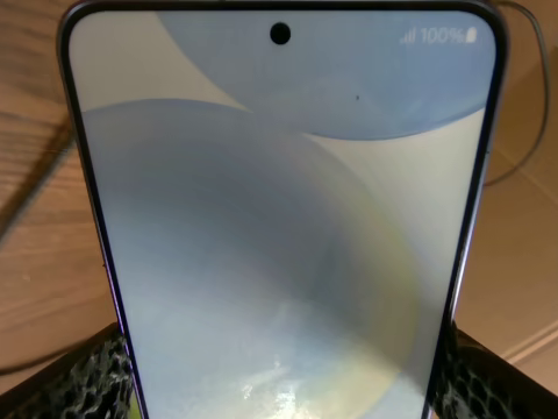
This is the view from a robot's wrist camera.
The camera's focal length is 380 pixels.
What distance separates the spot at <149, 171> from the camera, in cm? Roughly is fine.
Approx. 7 centimetres
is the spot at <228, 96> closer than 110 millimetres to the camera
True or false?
True
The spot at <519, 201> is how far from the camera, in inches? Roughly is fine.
Approx. 31 inches
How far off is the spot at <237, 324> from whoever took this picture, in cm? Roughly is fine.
Approx. 8 centimetres
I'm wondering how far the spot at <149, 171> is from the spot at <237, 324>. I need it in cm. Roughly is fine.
Approx. 4 centimetres
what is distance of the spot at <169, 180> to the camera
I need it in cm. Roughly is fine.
Approx. 7 centimetres
